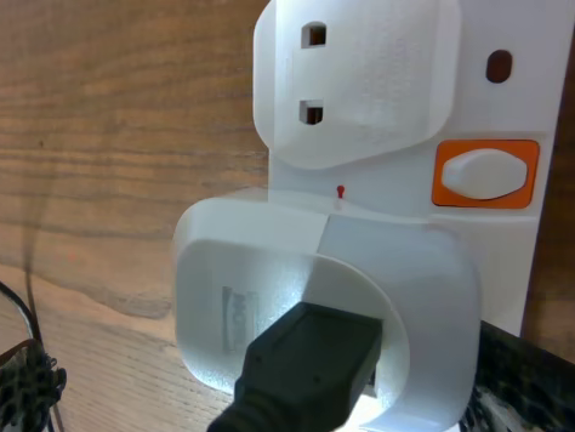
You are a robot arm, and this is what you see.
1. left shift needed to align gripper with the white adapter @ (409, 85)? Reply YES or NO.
NO.
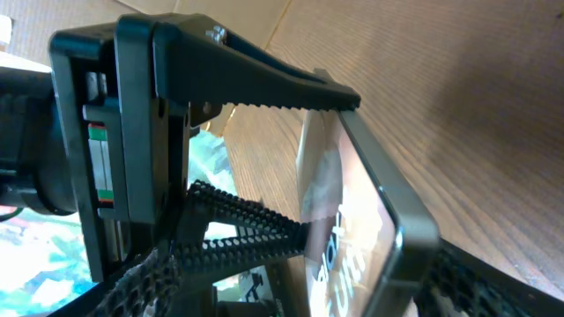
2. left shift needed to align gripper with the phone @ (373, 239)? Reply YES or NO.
NO.
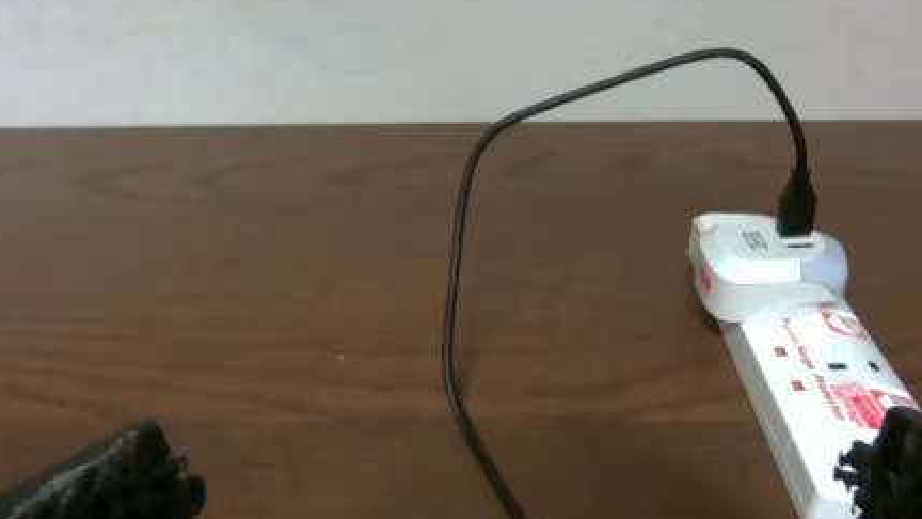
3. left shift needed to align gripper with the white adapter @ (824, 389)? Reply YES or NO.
NO.
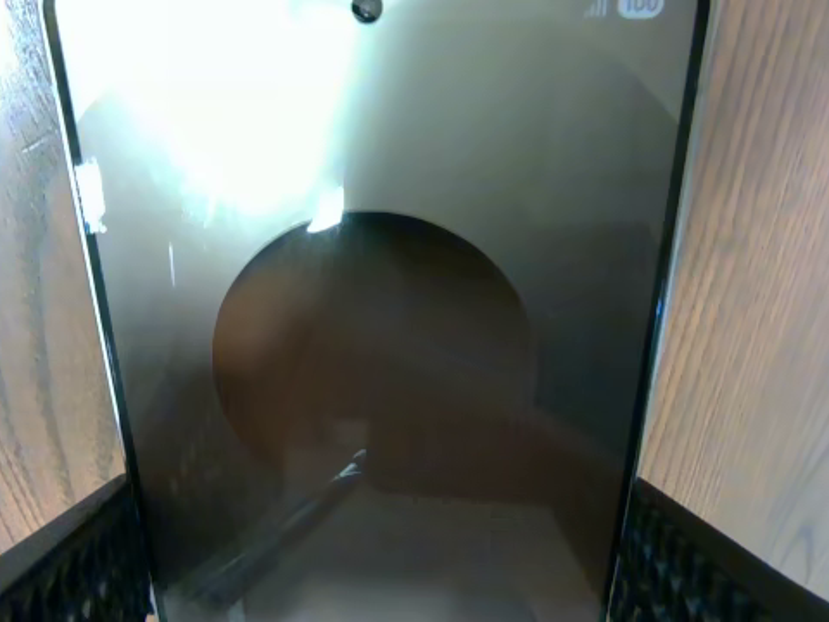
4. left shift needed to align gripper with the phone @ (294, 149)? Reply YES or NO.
YES.
